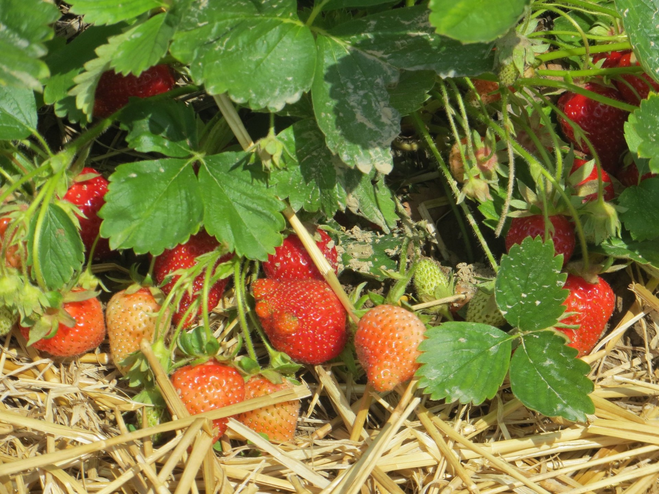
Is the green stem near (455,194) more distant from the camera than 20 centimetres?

yes

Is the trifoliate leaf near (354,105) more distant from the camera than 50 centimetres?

no

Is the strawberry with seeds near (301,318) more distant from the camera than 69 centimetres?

no

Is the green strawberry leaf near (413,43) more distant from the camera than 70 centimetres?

no

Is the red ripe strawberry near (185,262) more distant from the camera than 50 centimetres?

no

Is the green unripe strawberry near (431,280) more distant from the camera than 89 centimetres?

no

